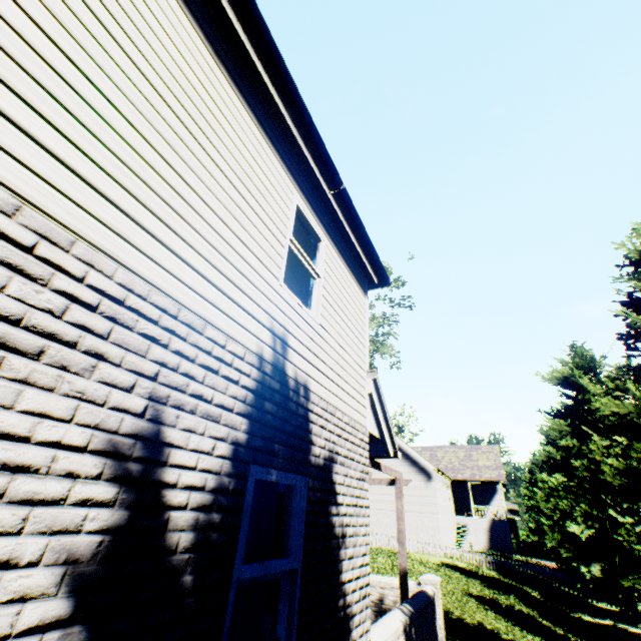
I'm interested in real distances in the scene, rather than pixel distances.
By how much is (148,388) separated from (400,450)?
30.9m

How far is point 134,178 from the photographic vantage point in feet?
7.23

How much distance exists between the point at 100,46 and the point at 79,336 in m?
1.97

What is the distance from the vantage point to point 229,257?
117 inches

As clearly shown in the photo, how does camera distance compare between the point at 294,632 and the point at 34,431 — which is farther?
the point at 294,632

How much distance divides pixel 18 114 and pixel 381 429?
5.99 meters

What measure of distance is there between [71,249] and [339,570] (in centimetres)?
424

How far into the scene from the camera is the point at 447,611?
1162cm

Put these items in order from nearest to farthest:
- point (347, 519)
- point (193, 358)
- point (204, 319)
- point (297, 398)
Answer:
1. point (193, 358)
2. point (204, 319)
3. point (297, 398)
4. point (347, 519)

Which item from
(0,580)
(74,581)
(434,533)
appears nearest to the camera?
(0,580)

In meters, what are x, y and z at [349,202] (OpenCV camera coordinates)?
(0.48, -2.00, 5.44)

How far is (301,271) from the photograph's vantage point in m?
7.04

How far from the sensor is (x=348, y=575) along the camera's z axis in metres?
3.98

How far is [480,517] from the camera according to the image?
3444 cm

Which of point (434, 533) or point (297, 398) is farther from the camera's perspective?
point (434, 533)

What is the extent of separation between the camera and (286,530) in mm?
3334

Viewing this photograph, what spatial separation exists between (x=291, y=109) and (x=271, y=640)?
6.48 meters

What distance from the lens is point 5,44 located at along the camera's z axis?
1.65 metres

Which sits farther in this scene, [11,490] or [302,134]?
[302,134]

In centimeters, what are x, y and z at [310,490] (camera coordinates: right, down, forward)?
(-11, 188, 355)

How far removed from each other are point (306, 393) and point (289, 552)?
5.20 feet

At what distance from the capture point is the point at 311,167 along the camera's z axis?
16.1 ft

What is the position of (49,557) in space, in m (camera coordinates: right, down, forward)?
(-1.23, 1.07, 1.45)
